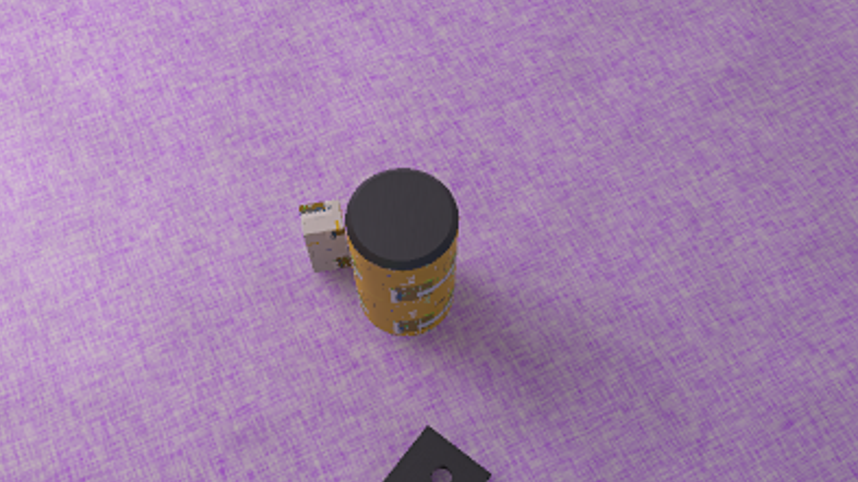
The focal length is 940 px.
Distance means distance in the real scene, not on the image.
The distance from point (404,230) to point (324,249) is 11 cm.
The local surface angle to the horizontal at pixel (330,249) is 90 degrees.
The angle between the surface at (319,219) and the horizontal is 1 degree.
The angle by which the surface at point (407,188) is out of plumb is 90 degrees.
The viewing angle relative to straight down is 25 degrees.
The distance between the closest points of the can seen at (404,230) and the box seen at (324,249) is 1 cm.
